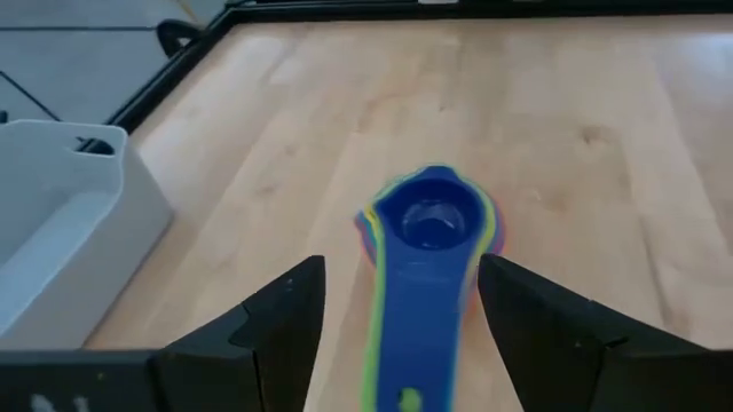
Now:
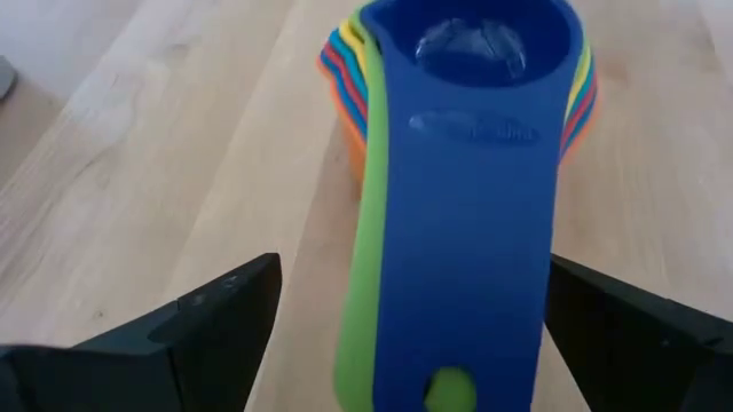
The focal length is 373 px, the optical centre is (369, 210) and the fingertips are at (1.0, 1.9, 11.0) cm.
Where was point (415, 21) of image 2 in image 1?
[402, 205]
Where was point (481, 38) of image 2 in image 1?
[440, 209]
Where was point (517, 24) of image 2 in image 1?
[456, 202]
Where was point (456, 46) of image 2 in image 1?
[427, 215]
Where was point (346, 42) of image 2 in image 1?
[366, 218]
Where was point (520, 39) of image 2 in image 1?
[460, 210]
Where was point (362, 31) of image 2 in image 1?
[374, 214]
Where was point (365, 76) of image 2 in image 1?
[376, 238]
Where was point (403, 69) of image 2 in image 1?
[394, 241]
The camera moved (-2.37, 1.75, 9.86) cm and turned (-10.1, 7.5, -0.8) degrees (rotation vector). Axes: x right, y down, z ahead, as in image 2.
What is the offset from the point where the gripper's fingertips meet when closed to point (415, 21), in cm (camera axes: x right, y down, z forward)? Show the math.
Same point in image 1: (402, 205)
Lens distortion: small
With the camera's turn undone = (402, 205) rotated by (10.1, -7.5, 0.8) degrees = (354, 139)
Shift in y = 139 - 21 = 118 px
Pixels from centre = 139 - 210 = -71 px
Depth = (focal length × move down - pixels from centre × move ahead) / shift = (373 × 1.75 - (-71) × 9.86) / 118 = (652.75 - (-700.06)) / 118 = 1352.81 / 118 = 11.5 cm
Right of the camera = (x - centre x) × depth / focal length = (415 - 369) × 11.5 / 373 = 1.4 cm
Down from the camera = (y - centre y) × depth / focal length = (21 - 210) × 11.5 / 373 = -5.8 cm
Offset = (right, down, depth) - fingertips = (1.4, -5.8, 11.5) - (1.0, 1.9, 11.0) = (0.4, -7.7, 0.5) cm
Between the fingers? no
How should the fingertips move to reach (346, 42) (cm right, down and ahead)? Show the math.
Same point in image 1: (366, 218)
Lens distortion: small
With the camera's turn undone = (366, 218) rotated by (10.1, -7.5, 0.8) degrees = (317, 151)
Shift in y = 151 - 42 = 109 px
Pixels from centre = 151 - 210 = -59 px
Depth = (focal length × move down - pixels from centre × move ahead) / shift = (373 × 1.75 - (-59) × 9.86) / 109 = (652.75 - (-581.74)) / 109 = 1234.49 / 109 = 11.3 cm
Right of the camera = (x - centre x) × depth / focal length = (346 - 369) × 11.3 / 373 = -0.7 cm
Down from the camera = (y - centre y) × depth / focal length = (42 - 210) × 11.3 / 373 = -5.1 cm
Offset = (right, down, depth) - fingertips = (-0.7, -5.1, 11.3) - (1.0, 1.9, 11.0) = (-1.7, -7.0, 0.3) cm
Between the fingers? no
